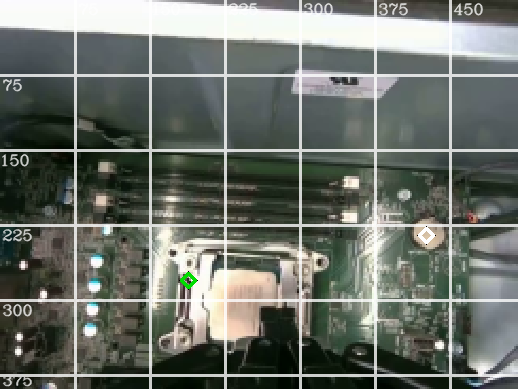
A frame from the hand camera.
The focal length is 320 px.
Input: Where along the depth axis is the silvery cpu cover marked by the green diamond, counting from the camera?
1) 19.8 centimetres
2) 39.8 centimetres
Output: 1
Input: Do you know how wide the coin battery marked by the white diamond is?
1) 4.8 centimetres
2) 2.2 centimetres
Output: 2
